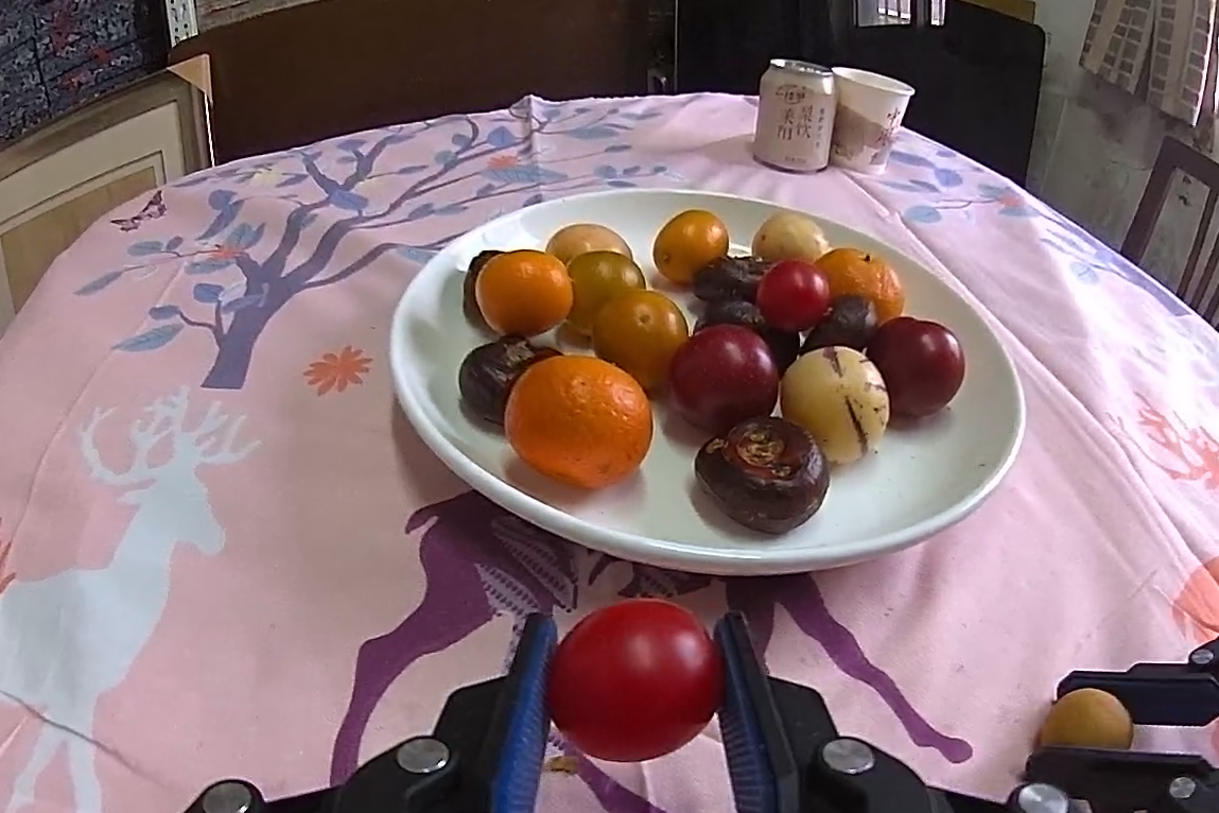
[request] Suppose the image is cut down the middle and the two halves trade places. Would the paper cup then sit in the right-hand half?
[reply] No
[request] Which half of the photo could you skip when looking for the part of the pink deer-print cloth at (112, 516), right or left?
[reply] Right
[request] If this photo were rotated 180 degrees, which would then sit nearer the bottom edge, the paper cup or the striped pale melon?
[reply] The paper cup
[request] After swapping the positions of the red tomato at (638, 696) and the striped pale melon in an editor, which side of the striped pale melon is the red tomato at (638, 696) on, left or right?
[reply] Right
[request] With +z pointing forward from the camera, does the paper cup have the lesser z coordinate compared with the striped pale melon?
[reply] No
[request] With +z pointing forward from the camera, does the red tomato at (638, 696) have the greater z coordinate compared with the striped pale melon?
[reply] No
